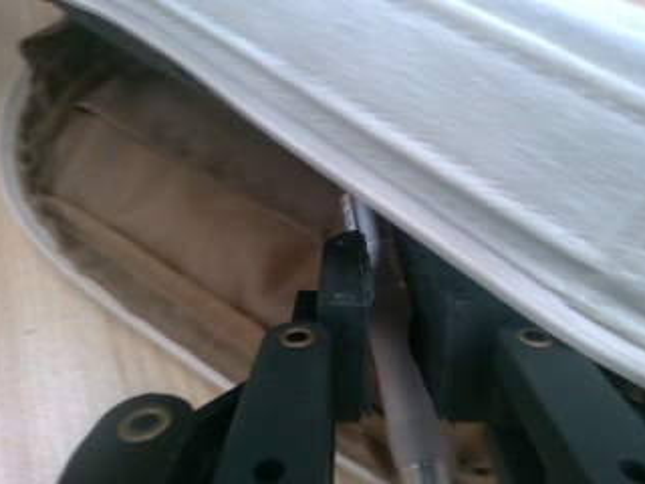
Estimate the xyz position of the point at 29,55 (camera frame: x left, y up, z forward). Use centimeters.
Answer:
(10.3, 6.6, 16.0)

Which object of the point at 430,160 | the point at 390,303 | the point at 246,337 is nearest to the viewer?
the point at 430,160

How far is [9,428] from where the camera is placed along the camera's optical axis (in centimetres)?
12.4

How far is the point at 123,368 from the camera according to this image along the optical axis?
0.13 metres

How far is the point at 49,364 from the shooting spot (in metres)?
0.13

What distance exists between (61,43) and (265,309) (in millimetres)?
127

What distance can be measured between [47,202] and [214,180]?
5.4 centimetres

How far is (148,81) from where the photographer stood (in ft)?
0.56

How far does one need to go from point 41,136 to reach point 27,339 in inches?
2.82

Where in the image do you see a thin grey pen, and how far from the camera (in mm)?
(398, 384), 85 mm

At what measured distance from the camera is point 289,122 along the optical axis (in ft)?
0.27

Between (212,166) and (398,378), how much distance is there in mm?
100

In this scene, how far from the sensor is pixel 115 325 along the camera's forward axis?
136 millimetres

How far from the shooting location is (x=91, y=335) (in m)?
0.14

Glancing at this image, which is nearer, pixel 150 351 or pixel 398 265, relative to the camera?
pixel 398 265

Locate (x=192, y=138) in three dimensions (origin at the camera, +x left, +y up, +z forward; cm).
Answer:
(4.6, 3.7, 15.8)

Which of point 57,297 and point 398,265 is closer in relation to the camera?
point 398,265

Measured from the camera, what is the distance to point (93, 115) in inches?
6.51
